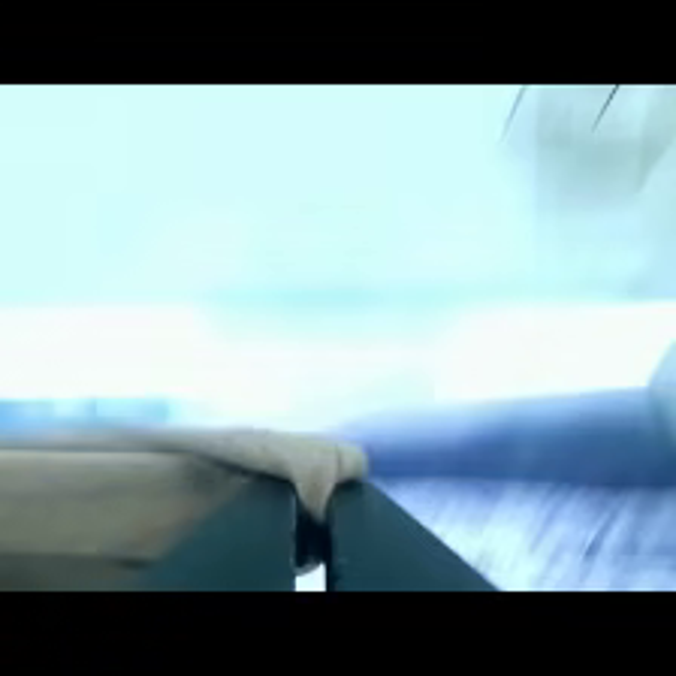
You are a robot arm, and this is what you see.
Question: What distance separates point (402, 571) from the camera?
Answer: 10 centimeters, roughly.

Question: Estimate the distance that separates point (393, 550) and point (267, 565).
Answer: Just about 2 centimeters.

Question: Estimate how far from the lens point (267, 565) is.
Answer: 11 centimeters or so.

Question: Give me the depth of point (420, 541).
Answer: Around 11 centimeters.

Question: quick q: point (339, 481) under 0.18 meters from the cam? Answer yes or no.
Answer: yes

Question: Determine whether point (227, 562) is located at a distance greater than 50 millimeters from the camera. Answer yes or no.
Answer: yes

